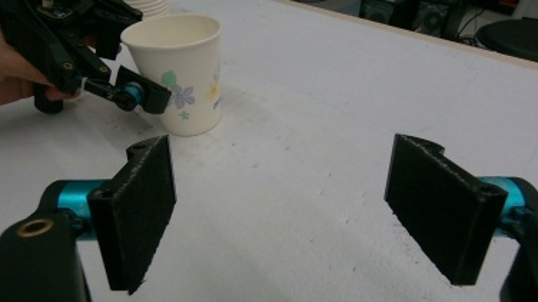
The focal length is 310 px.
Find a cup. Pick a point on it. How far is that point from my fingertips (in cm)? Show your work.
Where the fingertips would meet: pixel (280, 189), depth ≈ 11.2 cm
Cup: pixel (175, 32), depth ≈ 25.5 cm
Ahead = object depth − fingertip depth = 25.5 − 11.2 = 14.3 cm
Right of the fingertips ≈ -7.5 cm
Down from the fingertips ≈ -12.1 cm
Total distance = √(ahead² + right² + down²) = √(14.3² + (-7.5)² + (-12.1)²) = 20.2 cm
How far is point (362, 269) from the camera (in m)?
0.175
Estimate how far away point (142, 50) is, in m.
0.213
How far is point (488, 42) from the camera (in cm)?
89.3
